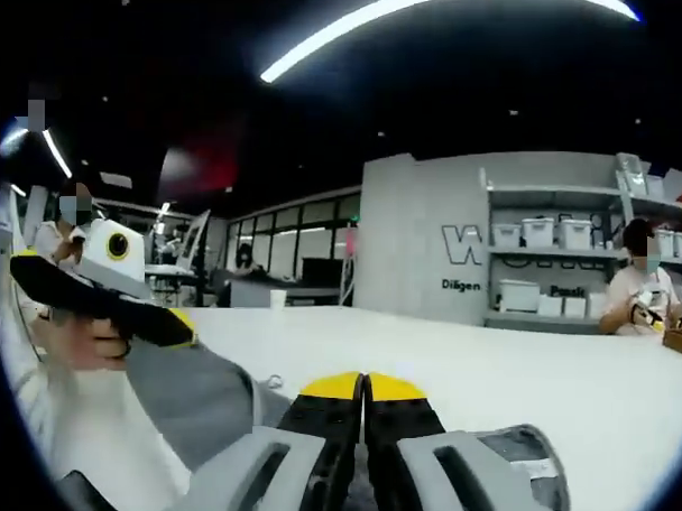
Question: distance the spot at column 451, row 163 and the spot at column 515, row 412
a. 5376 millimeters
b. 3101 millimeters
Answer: b

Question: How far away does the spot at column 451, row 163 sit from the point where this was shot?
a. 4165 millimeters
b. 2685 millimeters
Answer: b

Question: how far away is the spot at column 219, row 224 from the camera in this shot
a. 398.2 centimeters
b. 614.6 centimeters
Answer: b

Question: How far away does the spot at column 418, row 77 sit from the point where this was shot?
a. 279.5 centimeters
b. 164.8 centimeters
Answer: b

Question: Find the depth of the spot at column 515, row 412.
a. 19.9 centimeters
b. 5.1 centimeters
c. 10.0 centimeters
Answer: a

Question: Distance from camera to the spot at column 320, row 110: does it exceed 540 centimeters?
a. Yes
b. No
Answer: b

